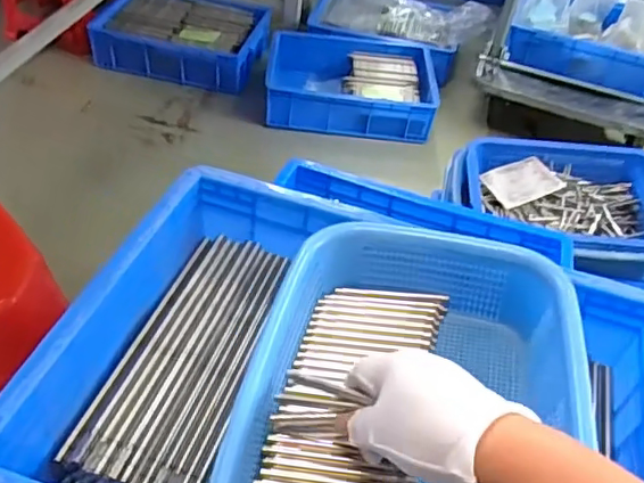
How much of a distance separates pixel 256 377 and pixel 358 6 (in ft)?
5.114

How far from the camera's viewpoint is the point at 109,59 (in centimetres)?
157.4

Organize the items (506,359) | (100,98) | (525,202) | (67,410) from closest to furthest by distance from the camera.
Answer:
(67,410), (506,359), (525,202), (100,98)

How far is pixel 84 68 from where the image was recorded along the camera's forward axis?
1495mm

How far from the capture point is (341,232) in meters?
0.511

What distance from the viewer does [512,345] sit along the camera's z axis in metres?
0.509

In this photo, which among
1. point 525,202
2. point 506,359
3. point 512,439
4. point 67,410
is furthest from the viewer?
point 525,202

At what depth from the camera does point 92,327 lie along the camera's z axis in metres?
0.441

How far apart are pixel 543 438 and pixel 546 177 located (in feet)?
2.649

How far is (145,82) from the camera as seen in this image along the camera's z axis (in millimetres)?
1519

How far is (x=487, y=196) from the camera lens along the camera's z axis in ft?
3.389

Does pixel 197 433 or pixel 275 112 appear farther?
pixel 275 112

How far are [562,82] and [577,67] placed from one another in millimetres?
67

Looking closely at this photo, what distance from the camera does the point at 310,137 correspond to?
1554 millimetres

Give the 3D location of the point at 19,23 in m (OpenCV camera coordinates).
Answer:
(-0.772, -0.557, 1.647)

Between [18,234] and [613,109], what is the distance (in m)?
1.284

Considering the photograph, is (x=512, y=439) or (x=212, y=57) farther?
(x=212, y=57)

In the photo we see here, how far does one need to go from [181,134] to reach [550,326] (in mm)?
1137

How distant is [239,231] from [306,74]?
1155mm

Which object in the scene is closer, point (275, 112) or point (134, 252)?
point (134, 252)

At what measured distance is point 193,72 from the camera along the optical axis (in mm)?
1562

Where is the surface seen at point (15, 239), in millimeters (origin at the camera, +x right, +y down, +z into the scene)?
(-257, -1, 539)

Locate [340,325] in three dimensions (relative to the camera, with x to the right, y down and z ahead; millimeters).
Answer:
(15, 65, 500)
